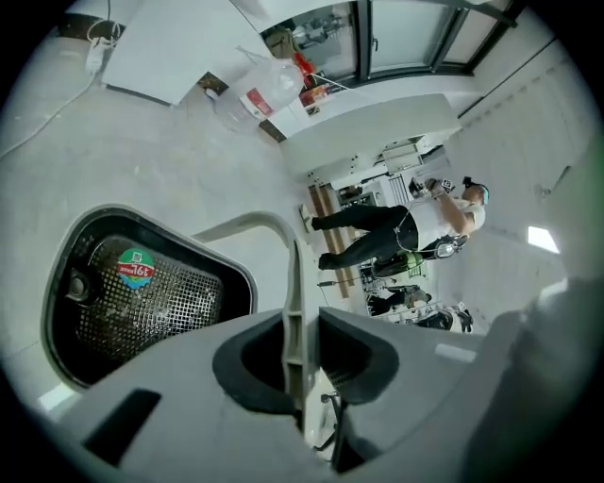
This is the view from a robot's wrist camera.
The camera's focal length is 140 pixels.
Query: Depth-wise, the container located at (247,284) or the surface at (353,280): which comes first? Tell me briefly.
Result: That's the container located at (247,284).
Query: Depth-wise, the surface at (332,184) or the surface at (192,203): which comes first? Tell me briefly.
Result: That's the surface at (192,203).
Query: Depth-wise, the surface at (327,202) or the surface at (260,179): which comes first? Tell me briefly.
Result: That's the surface at (260,179).
Query: Depth-wise, the surface at (342,184) or the surface at (297,173): which comes first? Tell me briefly.
Result: That's the surface at (297,173).
Query: dist the surface at (332,184) to the container located at (247,284)? No need to be exact. Tell me briefly.
Result: About 2.3 m.
Query: Tell me the distance between the surface at (327,202) and the surface at (342,184). No need to be exact. Tell me briefly.
Result: Around 0.5 m.
